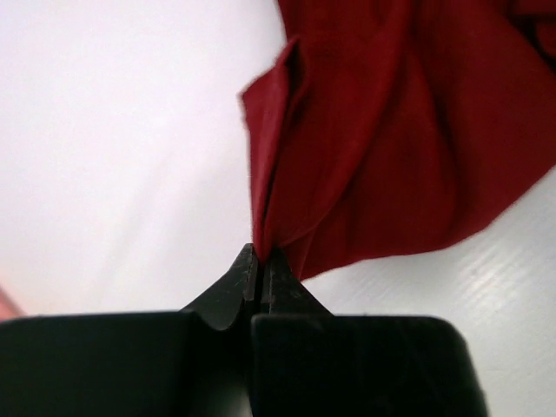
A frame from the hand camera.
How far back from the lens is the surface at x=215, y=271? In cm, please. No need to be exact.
25 centimeters

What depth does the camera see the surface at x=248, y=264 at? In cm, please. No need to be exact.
11 centimeters

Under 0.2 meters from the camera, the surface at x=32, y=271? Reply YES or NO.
NO

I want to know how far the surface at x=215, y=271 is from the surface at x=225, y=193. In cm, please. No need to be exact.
6 centimeters

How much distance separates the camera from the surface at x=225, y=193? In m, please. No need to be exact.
0.23 meters

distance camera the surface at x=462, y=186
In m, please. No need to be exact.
0.16 meters

